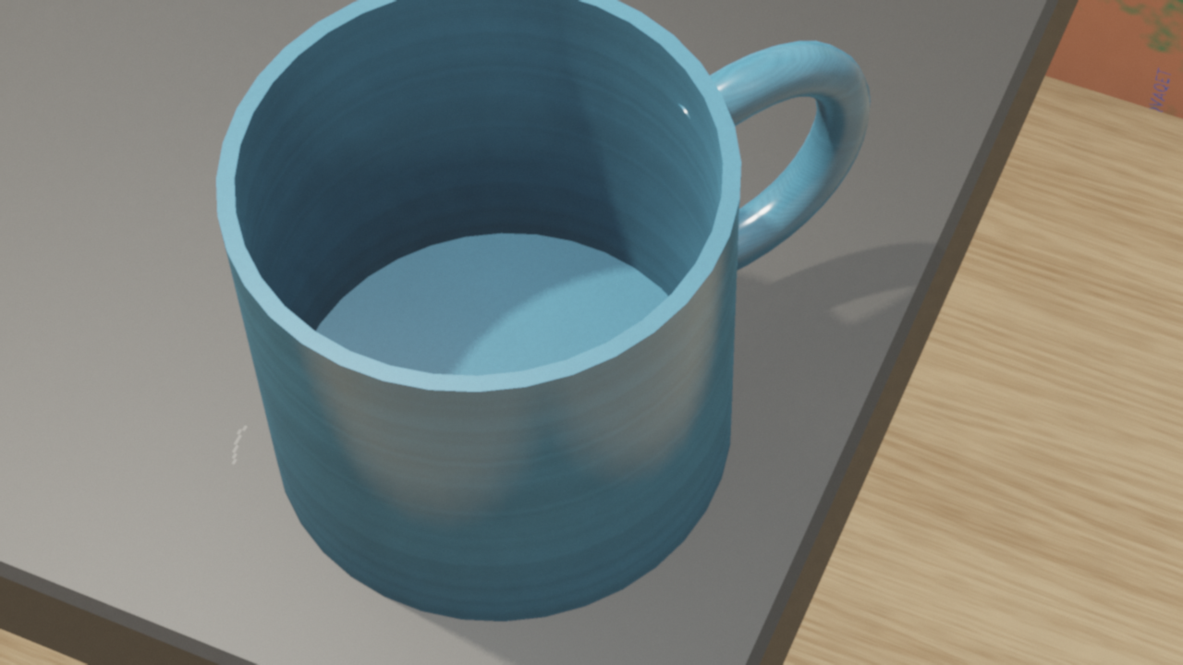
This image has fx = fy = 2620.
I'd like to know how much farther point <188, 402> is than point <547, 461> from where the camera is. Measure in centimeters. 7.2 centimeters
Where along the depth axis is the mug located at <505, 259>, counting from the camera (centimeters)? 51.4 centimeters
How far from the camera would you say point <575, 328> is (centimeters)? 50.5 centimeters
